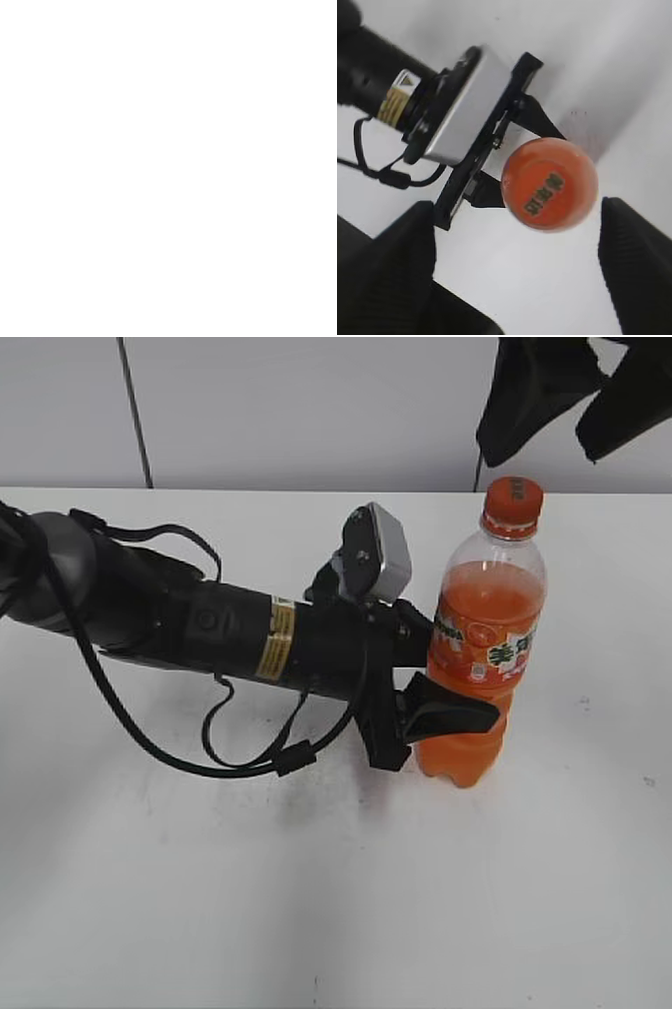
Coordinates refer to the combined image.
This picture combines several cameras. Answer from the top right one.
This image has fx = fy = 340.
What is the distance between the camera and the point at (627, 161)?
The image puts the point at (627, 161) at a depth of 38.7 centimeters.
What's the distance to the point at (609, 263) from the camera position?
As far as I can tell, the point at (609, 263) is 10.8 centimeters from the camera.
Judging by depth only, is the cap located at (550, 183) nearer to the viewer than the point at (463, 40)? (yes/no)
Yes
